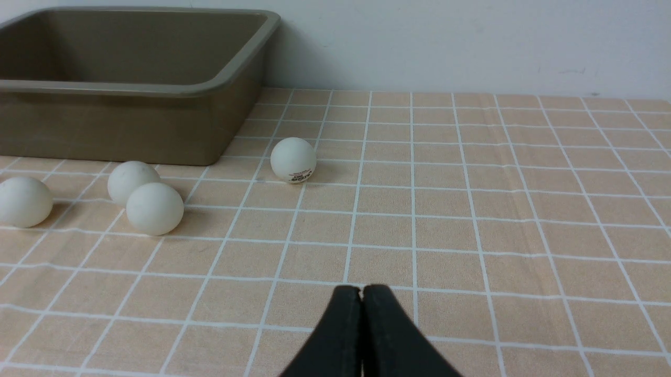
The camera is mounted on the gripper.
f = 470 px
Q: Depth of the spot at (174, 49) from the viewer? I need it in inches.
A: 22.3in
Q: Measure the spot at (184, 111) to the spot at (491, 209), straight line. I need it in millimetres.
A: 263mm
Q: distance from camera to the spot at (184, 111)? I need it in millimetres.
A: 391mm
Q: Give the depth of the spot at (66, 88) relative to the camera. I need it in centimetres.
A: 37.8cm
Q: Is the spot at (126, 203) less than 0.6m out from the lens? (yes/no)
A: yes
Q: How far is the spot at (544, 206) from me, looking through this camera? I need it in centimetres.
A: 38.8cm
